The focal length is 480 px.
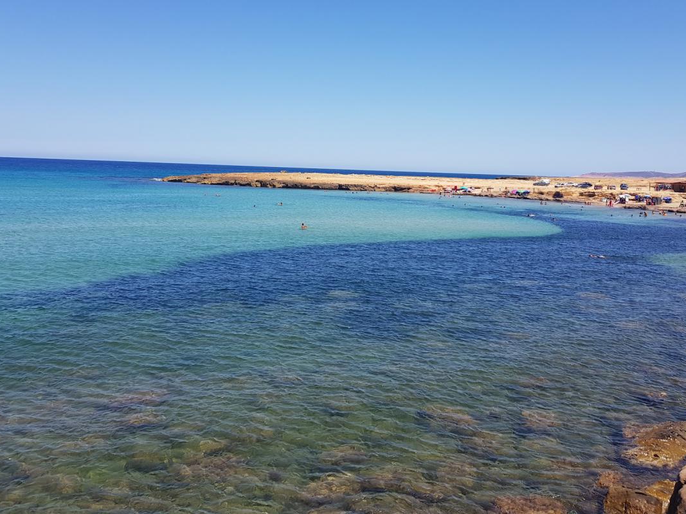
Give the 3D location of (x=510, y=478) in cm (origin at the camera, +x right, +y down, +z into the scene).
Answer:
(496, 657, 1397)

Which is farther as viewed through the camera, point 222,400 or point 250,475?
point 222,400

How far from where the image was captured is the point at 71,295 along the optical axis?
31.4 meters

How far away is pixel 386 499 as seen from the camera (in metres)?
13.2

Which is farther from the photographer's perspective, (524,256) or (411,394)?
(524,256)

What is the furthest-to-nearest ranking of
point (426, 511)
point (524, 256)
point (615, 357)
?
1. point (524, 256)
2. point (615, 357)
3. point (426, 511)

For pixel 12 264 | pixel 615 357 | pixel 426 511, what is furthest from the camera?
pixel 12 264

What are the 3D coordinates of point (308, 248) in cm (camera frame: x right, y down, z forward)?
(-357, -83, 5072)

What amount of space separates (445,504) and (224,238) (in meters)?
47.2

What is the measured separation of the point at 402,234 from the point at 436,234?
17.2ft

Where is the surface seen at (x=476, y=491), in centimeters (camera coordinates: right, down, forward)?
(380, 667, 1343)

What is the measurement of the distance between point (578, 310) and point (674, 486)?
60.8 feet

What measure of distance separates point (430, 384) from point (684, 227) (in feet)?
253

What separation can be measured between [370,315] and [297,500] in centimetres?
1598

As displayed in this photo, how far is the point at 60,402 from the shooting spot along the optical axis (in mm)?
18379

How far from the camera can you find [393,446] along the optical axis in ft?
51.3

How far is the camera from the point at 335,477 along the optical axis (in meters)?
14.2

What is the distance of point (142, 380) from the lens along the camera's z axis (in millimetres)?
20042

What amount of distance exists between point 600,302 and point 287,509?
27473 millimetres

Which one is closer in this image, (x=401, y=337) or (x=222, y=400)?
(x=222, y=400)

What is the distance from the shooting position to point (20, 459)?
1504 centimetres

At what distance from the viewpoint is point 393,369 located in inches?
840

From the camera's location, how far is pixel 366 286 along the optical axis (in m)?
35.6
